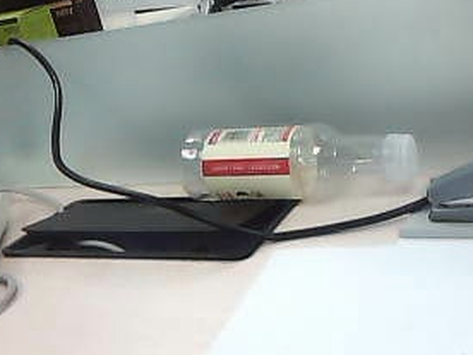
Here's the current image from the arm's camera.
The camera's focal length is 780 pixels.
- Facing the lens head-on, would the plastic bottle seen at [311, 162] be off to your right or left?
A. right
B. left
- B.
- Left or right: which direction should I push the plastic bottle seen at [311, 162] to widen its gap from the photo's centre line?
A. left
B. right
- B.
